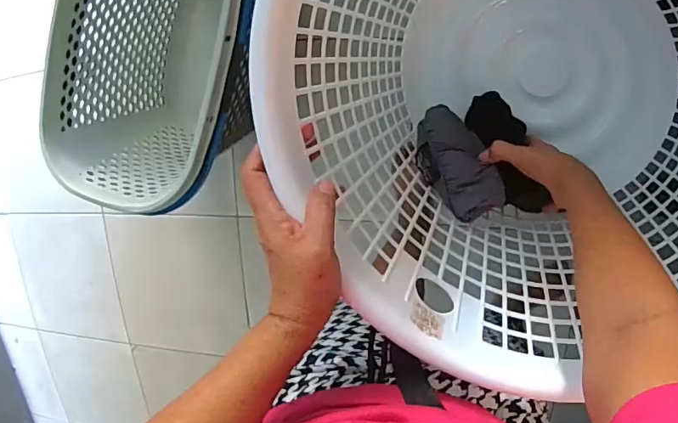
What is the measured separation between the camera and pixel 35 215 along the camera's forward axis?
1464 mm

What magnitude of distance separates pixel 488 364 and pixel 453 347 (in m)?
0.030

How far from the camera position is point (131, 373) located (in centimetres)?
157.3

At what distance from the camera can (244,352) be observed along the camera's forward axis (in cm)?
33.6

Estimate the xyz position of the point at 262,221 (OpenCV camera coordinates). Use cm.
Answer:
(-5.1, 0.6, 34.7)

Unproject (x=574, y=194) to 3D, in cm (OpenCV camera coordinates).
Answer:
(20.1, -1.9, 41.8)

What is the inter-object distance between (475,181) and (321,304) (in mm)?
251

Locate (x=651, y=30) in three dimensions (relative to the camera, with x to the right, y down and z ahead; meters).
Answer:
(0.368, -0.236, 0.526)

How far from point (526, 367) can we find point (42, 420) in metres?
2.154

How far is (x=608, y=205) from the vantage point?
1.250 ft

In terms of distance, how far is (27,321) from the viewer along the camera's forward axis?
1.596 meters

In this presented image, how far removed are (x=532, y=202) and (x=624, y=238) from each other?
251 mm

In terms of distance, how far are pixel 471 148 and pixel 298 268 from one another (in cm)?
29.1

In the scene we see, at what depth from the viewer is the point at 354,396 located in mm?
403

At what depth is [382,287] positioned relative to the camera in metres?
0.374

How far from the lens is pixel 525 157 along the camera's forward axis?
19.74 inches

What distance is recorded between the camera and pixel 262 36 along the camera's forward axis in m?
0.322
